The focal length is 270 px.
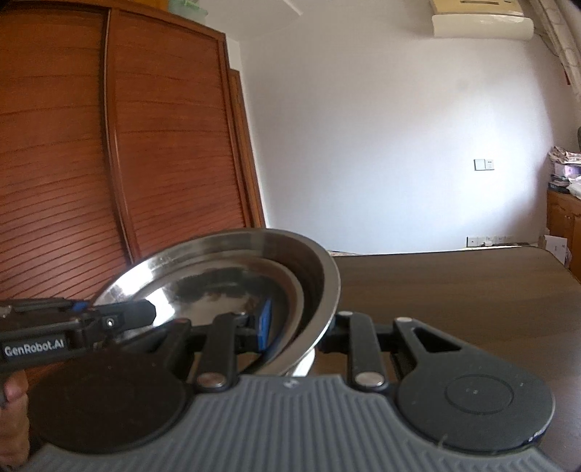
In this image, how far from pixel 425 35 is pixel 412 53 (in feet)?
0.685

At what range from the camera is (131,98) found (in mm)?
775

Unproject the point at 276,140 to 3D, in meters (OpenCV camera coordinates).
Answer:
(-0.150, -0.855, 2.215)

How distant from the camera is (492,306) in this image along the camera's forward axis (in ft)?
0.735

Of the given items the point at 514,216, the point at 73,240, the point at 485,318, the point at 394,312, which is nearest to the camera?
the point at 485,318

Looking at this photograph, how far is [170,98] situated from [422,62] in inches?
67.03

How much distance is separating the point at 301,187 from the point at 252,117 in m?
0.809

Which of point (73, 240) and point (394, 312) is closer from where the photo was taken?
point (394, 312)

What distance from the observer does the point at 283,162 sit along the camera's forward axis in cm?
225.2

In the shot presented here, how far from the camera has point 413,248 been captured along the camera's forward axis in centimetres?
192.5

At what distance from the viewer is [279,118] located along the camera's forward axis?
2.141m

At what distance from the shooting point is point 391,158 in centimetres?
182.2

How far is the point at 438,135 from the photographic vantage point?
63.29 inches

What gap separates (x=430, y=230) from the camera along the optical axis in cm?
182.5

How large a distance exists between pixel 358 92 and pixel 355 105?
0.361ft

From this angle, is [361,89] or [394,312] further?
[361,89]

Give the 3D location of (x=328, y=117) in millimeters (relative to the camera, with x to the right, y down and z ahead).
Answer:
(271, -957, 1951)

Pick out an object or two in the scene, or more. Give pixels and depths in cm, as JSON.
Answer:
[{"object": "dark table", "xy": [454, 291], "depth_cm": 27.5}]
